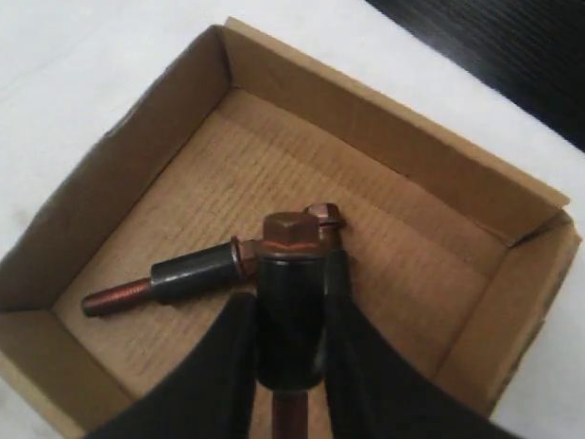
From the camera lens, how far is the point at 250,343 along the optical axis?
100 mm

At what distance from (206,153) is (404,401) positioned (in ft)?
0.555

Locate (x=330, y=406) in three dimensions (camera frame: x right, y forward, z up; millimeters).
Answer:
(9, 111, -43)

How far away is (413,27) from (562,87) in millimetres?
77

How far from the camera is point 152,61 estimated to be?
241mm

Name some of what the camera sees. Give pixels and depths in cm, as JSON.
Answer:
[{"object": "cardboard box", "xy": [395, 148], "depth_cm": 19.3}]

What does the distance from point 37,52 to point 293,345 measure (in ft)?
0.744

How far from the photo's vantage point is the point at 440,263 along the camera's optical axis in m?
0.198

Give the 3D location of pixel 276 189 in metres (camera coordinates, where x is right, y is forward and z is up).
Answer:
(-0.007, 0.213, 0.014)

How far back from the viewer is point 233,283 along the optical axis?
0.652 feet

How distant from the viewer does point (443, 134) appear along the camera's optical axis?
172 millimetres

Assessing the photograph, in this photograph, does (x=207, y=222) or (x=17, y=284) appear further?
(x=207, y=222)

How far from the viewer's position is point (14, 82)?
9.56 inches

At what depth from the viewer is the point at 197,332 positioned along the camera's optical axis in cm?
19.7

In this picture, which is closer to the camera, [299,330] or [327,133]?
[299,330]

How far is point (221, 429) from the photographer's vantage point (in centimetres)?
6.4

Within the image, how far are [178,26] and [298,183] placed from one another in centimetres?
11.3

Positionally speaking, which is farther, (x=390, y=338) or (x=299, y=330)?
(x=390, y=338)
